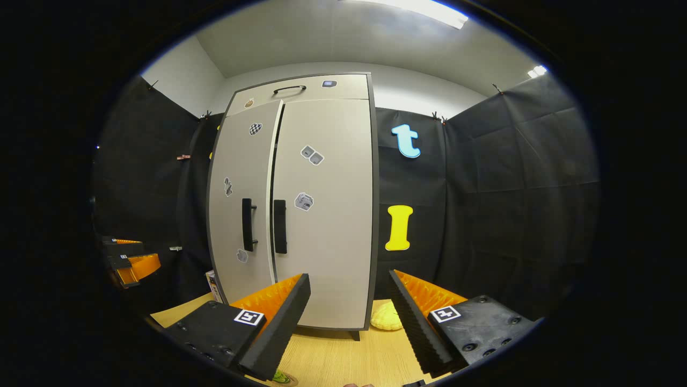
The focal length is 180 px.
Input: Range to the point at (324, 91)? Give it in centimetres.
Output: Roughly 46.3 centimetres
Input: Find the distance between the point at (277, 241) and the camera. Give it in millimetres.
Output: Roughly 402 millimetres
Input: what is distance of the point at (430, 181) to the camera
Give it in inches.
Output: Roughly 45.1 inches
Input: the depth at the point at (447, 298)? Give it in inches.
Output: Roughly 3.1 inches
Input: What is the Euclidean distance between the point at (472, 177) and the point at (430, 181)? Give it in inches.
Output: Roughly 12.6 inches
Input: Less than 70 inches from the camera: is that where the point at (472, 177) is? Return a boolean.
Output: True
